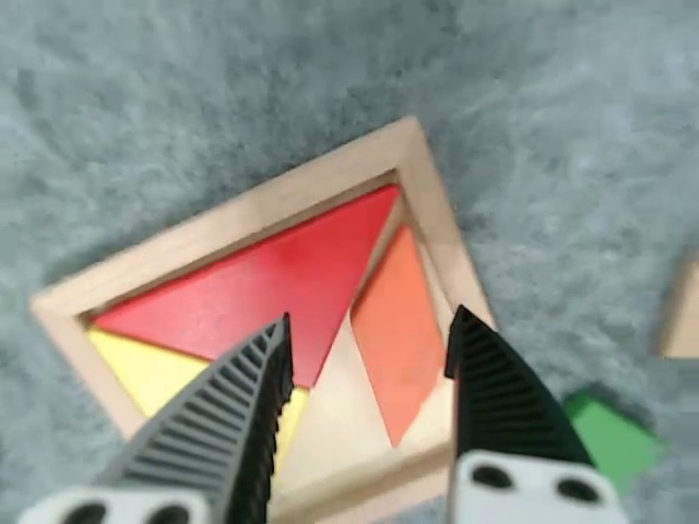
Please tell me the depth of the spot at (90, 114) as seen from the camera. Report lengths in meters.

Approximately 0.136 m.

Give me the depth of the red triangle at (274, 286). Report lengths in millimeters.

Approximately 143 mm.

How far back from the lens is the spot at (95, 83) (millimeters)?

Approximately 134 mm.

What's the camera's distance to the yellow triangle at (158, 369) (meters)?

Approximately 0.150 m.

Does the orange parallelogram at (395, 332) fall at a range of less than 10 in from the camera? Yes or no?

Yes.

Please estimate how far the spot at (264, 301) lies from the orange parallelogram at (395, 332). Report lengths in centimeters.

Approximately 4.1 cm.

